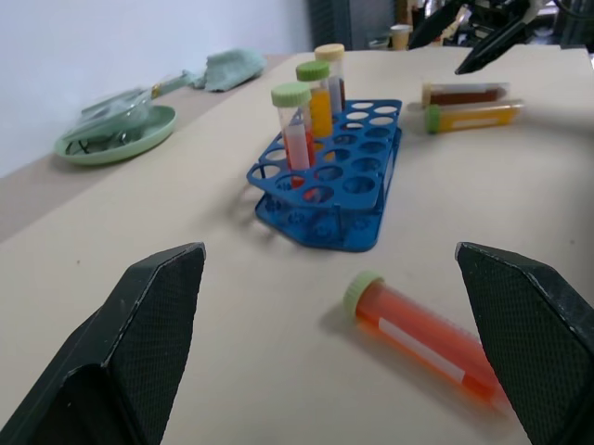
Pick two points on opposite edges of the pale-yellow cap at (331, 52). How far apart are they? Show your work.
Physical size ≈ 3.4 cm
Edges: (315, 52), (343, 52)
Size in the image = 343 − 315 = 28 px
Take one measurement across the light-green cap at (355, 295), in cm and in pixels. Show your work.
Physical size ≈ 3.1 cm
Edges: (345, 309), (374, 272)
Size in the image = √((374 − 345)² + (309 − 272)²) = 47 px
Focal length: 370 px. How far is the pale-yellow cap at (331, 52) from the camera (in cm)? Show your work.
Distance from the camera = focal length × physical size / size in the image = 370 × 3.4 / 28 = 44.9 cm
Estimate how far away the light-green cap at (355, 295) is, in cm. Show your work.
Distance from the camera = focal length × physical size / size in the image = 370 × 3.1 / 47 = 24.4 cm
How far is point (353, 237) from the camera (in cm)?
32.3
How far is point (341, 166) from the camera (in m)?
0.347
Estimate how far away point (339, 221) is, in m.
0.302
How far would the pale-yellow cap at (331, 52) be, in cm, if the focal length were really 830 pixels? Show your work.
Distance from the camera = focal length × physical size / size in the image = 830 × 3.4 / 28 = 100.8 cm
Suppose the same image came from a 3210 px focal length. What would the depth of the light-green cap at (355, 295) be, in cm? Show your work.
Distance from the camera = focal length × physical size / size in the image = 3210 × 3.1 / 47 = 211.7 cm
